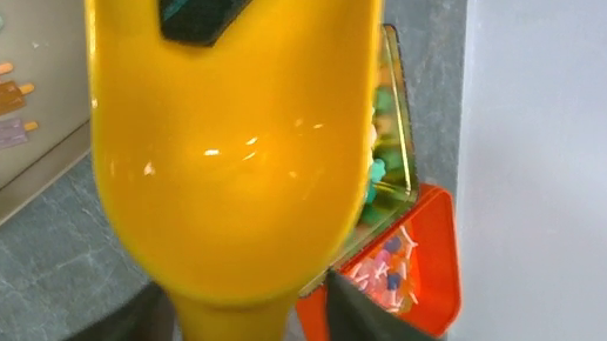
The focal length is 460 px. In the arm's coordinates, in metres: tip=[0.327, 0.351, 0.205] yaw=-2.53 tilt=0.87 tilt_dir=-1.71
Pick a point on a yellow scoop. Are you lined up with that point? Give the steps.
Yellow scoop: pixel (231, 145)
Where the gripper would land if it went straight down: (66, 190)
Error right in the picture ≈ -0.018 m (measured in the arm's xy plane; from this camera angle, the point appears right of the landing spot)
Error up in the picture ≈ 0.047 m
Picture right, in the arm's axes = (cos(yaw), sin(yaw)) = (cos(-2.53), sin(-2.53)) = (-0.819, -0.574)
Picture up, in the arm's axes = (-sin(yaw), cos(yaw)) = (0.574, -0.819)
Move = error right × picture right + error up × picture up = -0.018 × (-0.819, -0.574) + 0.047 × (0.574, -0.819) = (0.042, -0.028) m
Goal = tip + move = (0.327, 0.351) + (0.042, -0.028) = (0.369, 0.323) m
Distance to move = √(0.042² + (-0.028)²) = 0.050 m
Lined up (within 0.02 m)? 0.050 ≥ 0.02, so no
